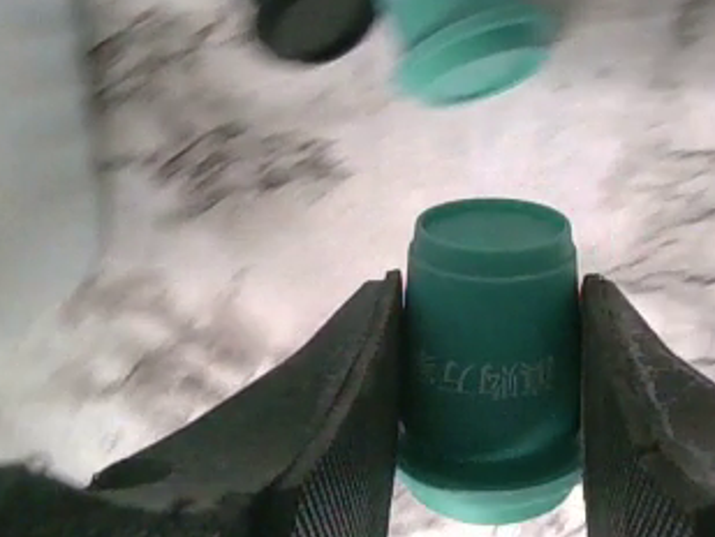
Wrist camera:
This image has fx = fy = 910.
Distance of point (579, 214) from the lens, in millimetres?
about 215 mm
is point (227, 341) closer than 480 mm to the camera
(yes/no)
yes
Which is the more faraway one, point (160, 371) or point (614, 140)?
point (160, 371)
Report the depth value at point (313, 10). In millimetres, please.
about 208 mm
So how far away from us is point (258, 332) in this picture, in millimetres?
about 282 mm
